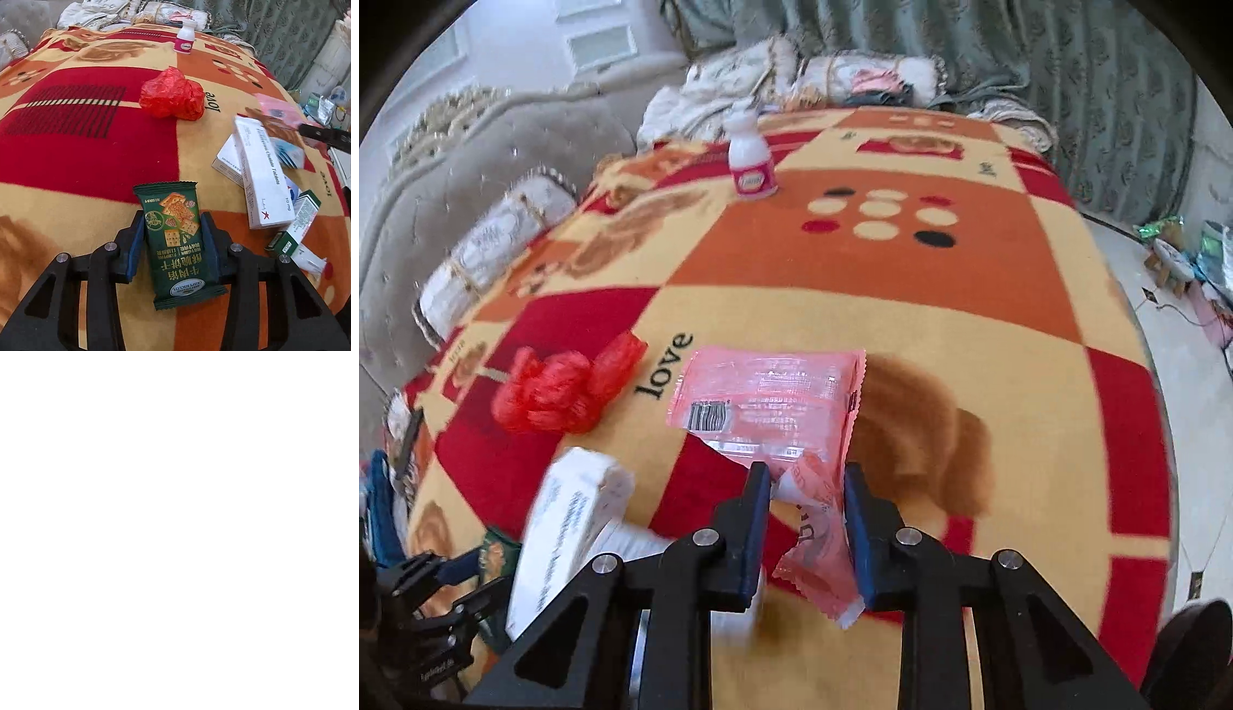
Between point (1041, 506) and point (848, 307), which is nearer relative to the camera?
point (1041, 506)

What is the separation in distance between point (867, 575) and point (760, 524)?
0.032 meters

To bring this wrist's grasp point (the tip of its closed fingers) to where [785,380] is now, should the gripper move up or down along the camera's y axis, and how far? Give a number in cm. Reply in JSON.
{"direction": "up", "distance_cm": 3.9}

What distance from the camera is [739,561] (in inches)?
2.75

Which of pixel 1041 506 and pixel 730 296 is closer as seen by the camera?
pixel 1041 506

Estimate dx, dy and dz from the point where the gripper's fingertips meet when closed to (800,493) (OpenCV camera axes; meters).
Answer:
(-0.001, -0.004, -0.027)

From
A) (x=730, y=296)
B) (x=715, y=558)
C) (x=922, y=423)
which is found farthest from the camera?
(x=730, y=296)

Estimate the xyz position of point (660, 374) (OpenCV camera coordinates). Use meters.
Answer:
(-0.091, -0.009, 0.210)

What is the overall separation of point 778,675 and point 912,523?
9.0 cm

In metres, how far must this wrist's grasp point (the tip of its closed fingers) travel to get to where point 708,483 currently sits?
0.058

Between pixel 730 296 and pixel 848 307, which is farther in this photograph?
pixel 730 296

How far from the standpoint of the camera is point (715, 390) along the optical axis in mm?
135

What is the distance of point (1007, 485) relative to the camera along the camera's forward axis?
13.4 cm

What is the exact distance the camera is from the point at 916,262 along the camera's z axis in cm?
23.0

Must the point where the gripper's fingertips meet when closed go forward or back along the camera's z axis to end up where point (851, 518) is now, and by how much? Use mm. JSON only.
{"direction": "back", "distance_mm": 41}

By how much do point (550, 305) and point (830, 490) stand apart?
384 millimetres

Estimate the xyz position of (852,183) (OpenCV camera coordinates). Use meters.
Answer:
(0.060, -0.230, 0.327)

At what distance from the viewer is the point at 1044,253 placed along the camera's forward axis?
221 mm

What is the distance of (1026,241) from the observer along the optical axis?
23.2 cm

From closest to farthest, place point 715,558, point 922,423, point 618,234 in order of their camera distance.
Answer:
point 715,558 → point 922,423 → point 618,234

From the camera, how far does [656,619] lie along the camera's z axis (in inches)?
1.89

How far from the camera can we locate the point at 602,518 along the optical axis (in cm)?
12.1

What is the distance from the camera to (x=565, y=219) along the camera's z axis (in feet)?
2.094

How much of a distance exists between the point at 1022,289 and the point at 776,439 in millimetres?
211

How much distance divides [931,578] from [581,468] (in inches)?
5.82

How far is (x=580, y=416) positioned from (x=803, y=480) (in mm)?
161

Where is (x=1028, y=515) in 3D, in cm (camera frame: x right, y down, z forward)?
(10.7, 6.0, 12.2)
